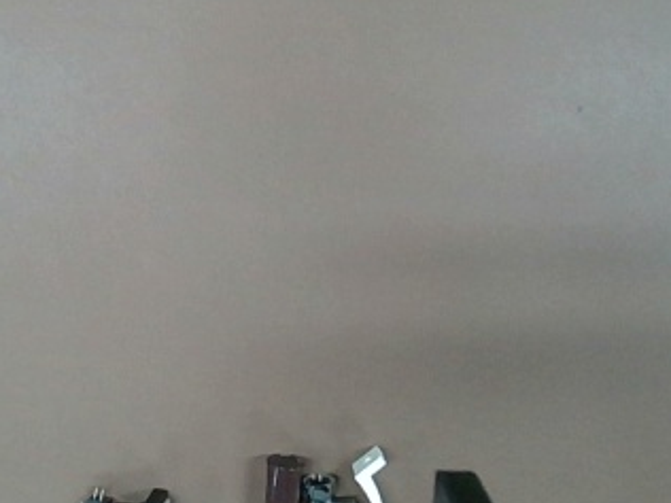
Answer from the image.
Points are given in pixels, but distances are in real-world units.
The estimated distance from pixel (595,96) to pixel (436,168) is 5.4 in.
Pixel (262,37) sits 24.1 in from the camera.
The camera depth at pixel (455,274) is 25.7 in.
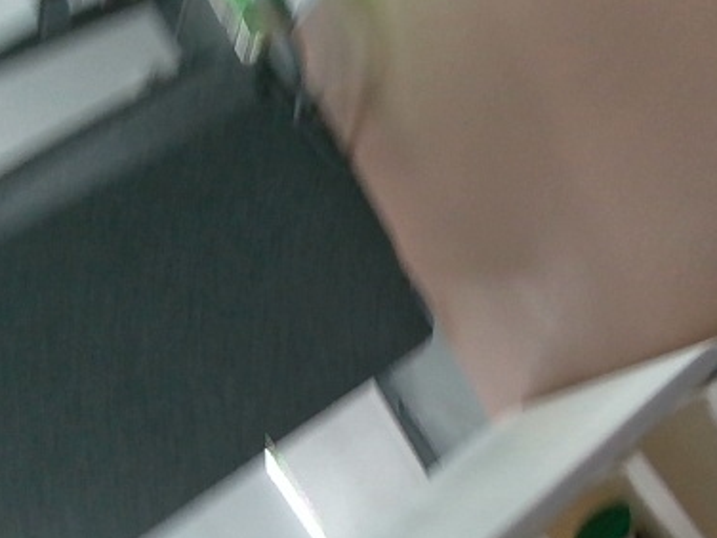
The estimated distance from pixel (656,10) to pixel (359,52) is 12.5 in.
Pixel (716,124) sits 12.6 in from the camera.
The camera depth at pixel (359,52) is 23.7 in.
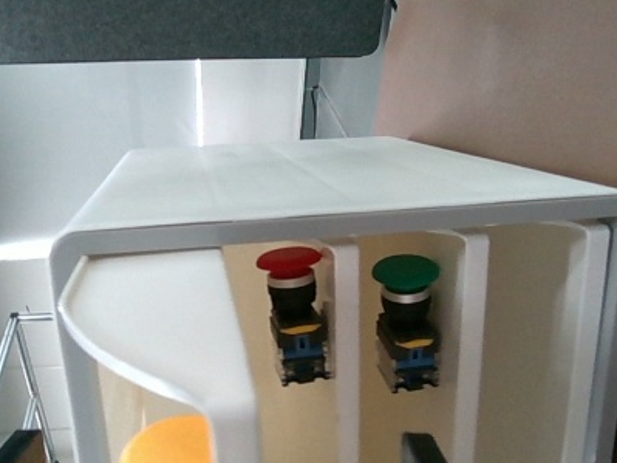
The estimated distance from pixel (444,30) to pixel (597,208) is 11.4 in.
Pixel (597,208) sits 12.1 in from the camera.
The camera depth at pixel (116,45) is 103.2 in.
